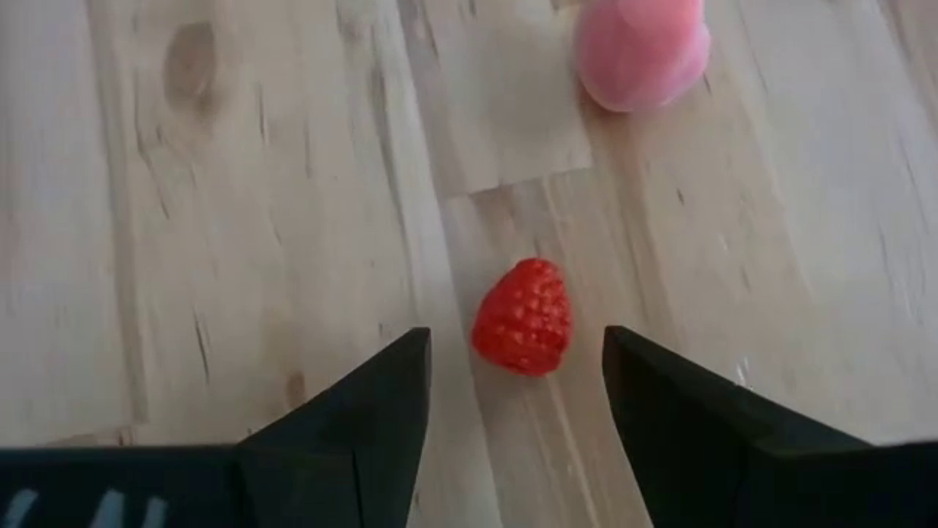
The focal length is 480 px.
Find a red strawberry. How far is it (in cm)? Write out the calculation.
Pixel: (522, 317)
Edge pixels: (505, 369), (551, 263)
Size in the image = √((551 - 505)² + (369 - 263)²) = 116 px
Physical size ≈ 2.8 cm
Distance = focal length · physical size / size in the image = 480 · 2.8 / 116 = 11.6 cm
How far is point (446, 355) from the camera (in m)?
0.12
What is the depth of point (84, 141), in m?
0.14
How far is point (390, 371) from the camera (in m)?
0.08
